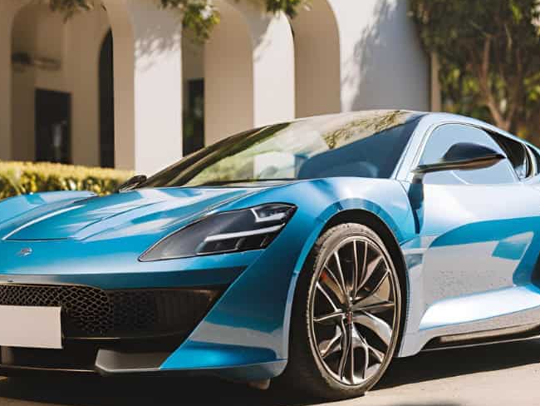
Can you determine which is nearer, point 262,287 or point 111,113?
point 262,287

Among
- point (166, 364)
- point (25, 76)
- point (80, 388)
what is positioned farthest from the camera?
point (25, 76)

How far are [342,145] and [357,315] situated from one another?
1.00 m

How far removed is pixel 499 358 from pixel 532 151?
1.14 metres

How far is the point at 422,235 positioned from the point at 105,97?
614 inches

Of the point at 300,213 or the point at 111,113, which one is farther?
the point at 111,113

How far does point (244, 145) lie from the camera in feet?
19.1

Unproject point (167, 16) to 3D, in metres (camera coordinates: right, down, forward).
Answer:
(-1.34, -2.43, 15.09)

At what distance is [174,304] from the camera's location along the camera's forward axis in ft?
14.0

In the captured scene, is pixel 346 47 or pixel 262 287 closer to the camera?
pixel 262 287

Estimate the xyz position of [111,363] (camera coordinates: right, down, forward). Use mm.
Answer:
(-581, 590, 4277)

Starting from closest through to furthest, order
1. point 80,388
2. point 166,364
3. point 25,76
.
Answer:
point 166,364
point 80,388
point 25,76

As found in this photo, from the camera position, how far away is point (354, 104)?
19192 mm

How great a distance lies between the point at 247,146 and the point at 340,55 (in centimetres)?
1326

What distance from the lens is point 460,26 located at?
20.4 meters

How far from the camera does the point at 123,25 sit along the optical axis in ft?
48.4

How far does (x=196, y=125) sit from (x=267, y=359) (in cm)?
1740

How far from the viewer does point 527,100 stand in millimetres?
20814

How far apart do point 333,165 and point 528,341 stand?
8.60 feet

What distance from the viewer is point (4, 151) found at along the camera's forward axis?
17.1 metres

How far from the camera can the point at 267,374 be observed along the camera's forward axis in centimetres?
439

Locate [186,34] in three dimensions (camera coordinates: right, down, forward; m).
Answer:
(-1.20, -2.42, 16.68)

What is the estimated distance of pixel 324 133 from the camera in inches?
221
